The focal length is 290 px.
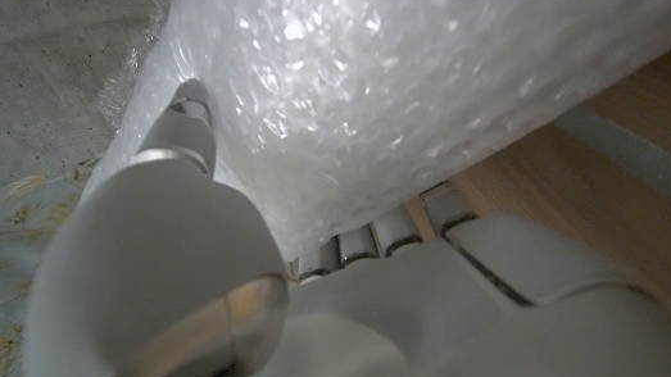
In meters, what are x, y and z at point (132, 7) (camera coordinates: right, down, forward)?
(-0.457, -0.375, 0.624)

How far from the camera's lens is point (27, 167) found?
2.390ft

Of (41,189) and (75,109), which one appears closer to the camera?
(41,189)

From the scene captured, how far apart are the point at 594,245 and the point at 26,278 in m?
0.679

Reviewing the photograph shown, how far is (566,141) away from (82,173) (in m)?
0.832

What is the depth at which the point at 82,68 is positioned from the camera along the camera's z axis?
653 mm

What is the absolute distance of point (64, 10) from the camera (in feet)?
1.919

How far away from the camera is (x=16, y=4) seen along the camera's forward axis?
0.551m

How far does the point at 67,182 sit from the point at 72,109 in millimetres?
213

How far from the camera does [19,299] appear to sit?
37.9cm

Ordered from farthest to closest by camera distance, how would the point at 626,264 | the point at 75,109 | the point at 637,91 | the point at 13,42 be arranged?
the point at 75,109
the point at 13,42
the point at 626,264
the point at 637,91

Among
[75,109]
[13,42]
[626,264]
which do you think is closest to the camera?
[626,264]

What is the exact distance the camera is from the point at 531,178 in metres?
0.233

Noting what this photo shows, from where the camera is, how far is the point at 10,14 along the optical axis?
556 mm

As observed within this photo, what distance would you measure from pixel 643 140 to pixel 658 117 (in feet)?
0.041

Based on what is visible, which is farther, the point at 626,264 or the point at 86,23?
the point at 86,23

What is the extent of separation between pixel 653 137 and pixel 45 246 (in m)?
0.738

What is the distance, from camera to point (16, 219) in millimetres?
536

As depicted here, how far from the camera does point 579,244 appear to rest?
0.697ft

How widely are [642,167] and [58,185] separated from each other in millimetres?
882

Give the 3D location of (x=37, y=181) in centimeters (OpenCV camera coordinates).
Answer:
(-66.9, -1.4, 60.9)

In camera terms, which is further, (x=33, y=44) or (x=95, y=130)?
(x=95, y=130)

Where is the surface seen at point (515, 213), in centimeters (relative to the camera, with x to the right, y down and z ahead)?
(15.6, 2.0, 25.7)
